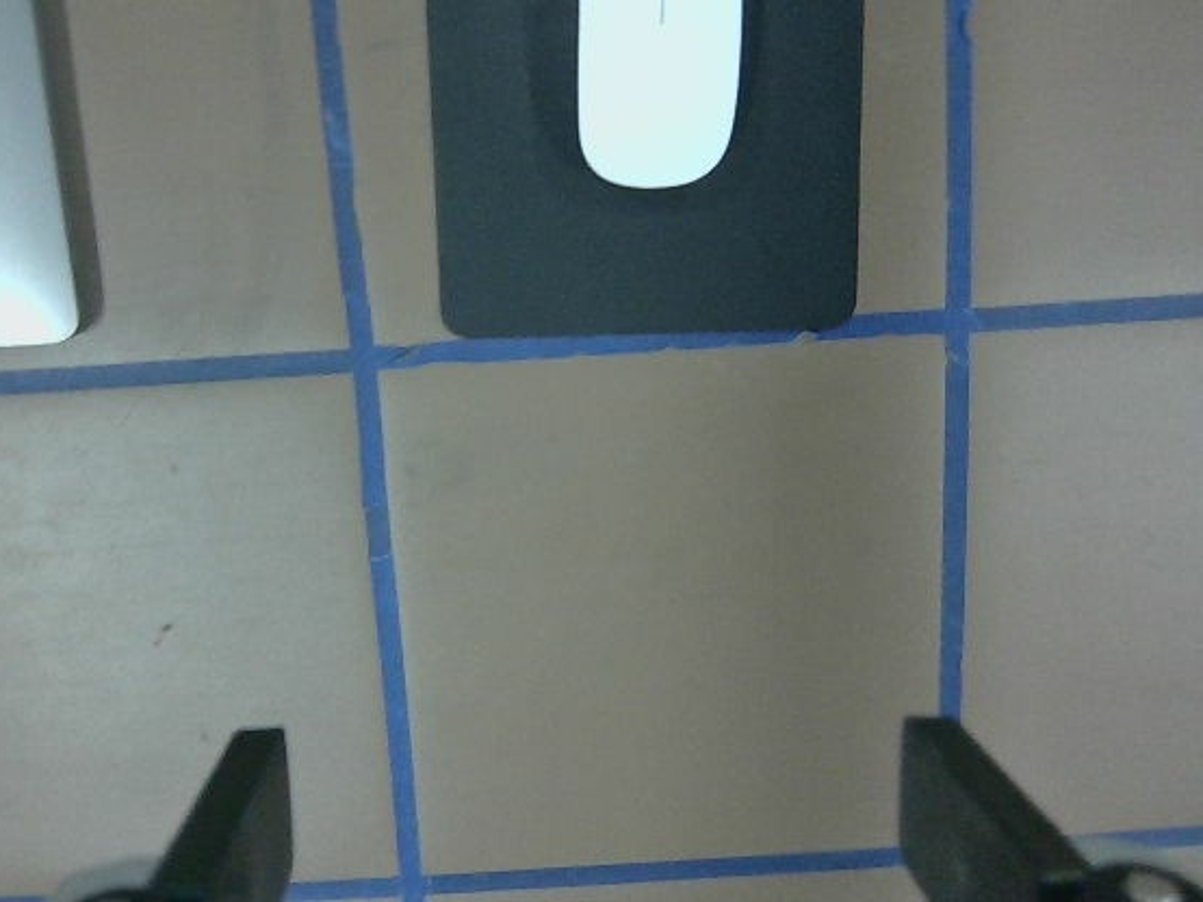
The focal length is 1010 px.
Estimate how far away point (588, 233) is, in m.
0.40
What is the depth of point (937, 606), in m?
0.43
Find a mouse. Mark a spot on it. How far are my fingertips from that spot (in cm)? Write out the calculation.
Where the fingertips would meet: pixel (587, 744), depth ≈ 16.0 cm
Mouse: pixel (660, 24), depth ≈ 36.6 cm
Ahead = object depth - fingertip depth = 36.6 - 16.0 = 20.6 cm
Right of the fingertips ≈ 4.1 cm
Down from the fingertips ≈ -18.7 cm
Total distance = sqrt(ahead^2 + right^2 + down^2) = sqrt(20.6^2 + 4.1^2 + (-18.7)^2) = 28.1 cm
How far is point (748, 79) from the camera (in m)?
0.39
